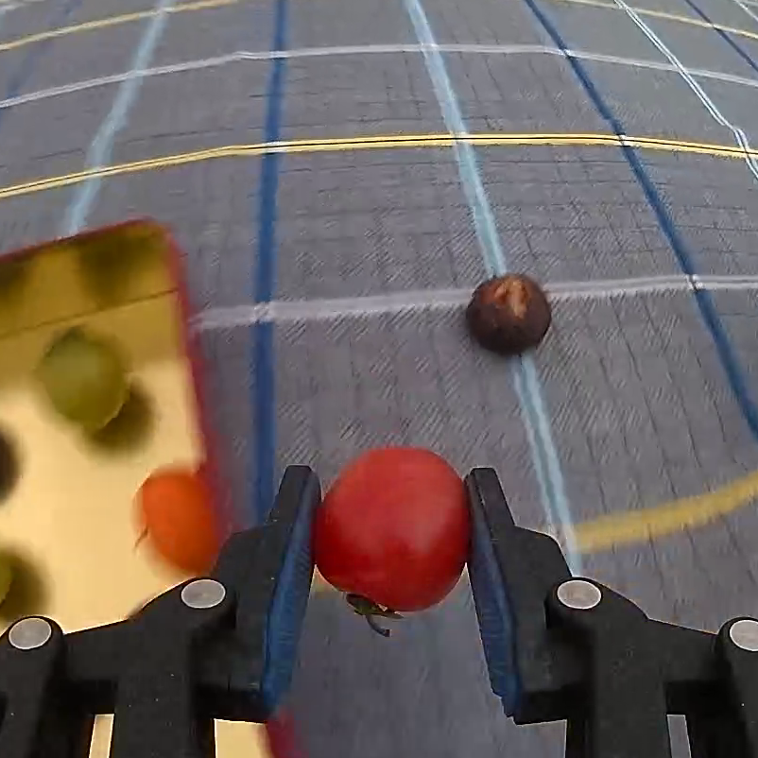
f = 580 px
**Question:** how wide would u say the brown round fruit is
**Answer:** ~3.5 cm

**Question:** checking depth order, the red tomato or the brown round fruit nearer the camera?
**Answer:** the red tomato

